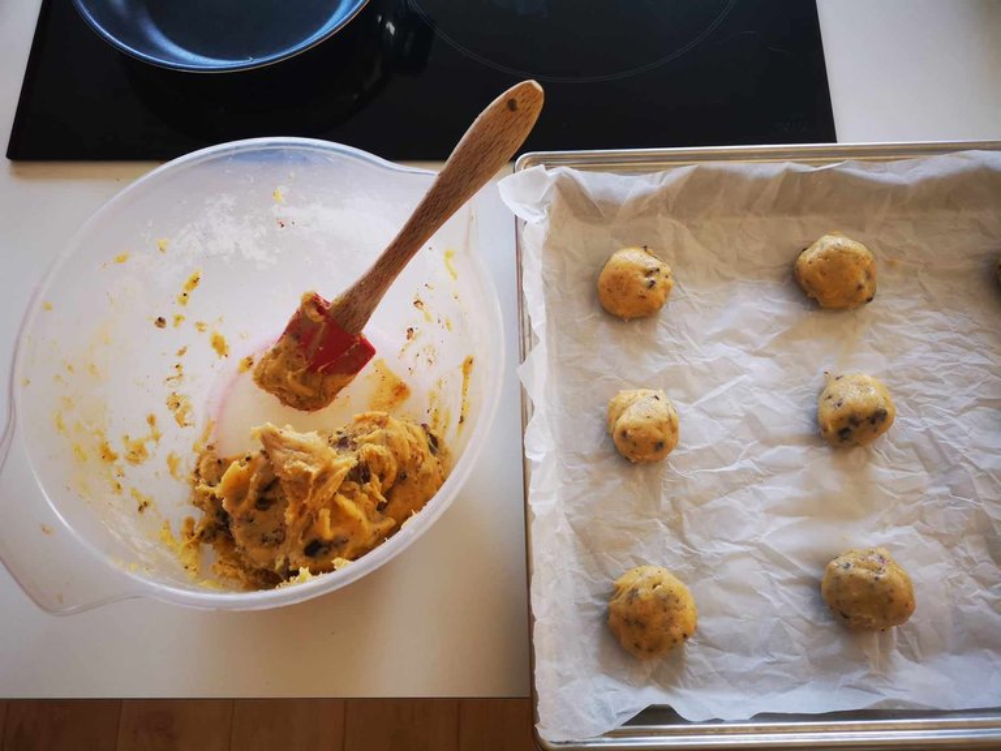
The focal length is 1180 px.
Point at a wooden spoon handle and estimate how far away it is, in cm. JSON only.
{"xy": [445, 196], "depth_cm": 61.2}
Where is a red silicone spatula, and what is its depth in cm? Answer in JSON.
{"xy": [343, 318], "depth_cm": 66.4}
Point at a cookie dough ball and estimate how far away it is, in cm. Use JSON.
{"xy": [651, 612], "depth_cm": 62.6}
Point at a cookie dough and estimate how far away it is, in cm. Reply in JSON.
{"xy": [313, 496], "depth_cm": 62.9}
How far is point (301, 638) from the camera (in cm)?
66.1
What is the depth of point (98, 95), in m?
0.804
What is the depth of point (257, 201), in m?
0.712
